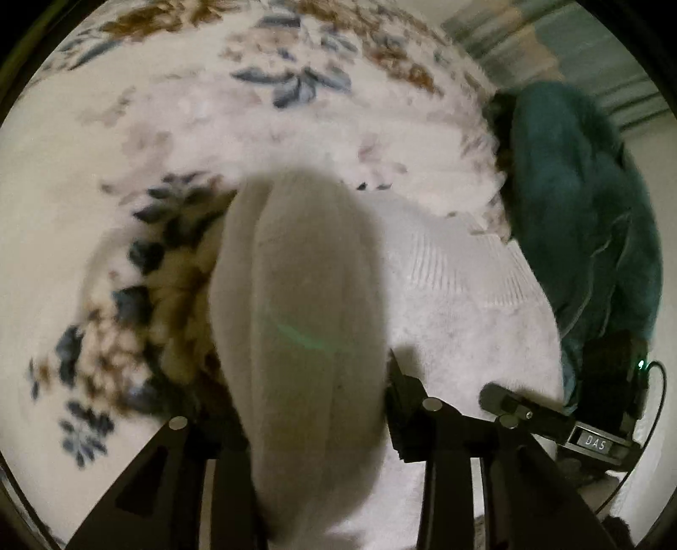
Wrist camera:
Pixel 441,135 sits 0.223 metres from the camera.
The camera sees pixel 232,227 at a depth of 0.115 metres.
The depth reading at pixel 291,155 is 0.141 metres.
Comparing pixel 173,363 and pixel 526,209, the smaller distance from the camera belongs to pixel 173,363.
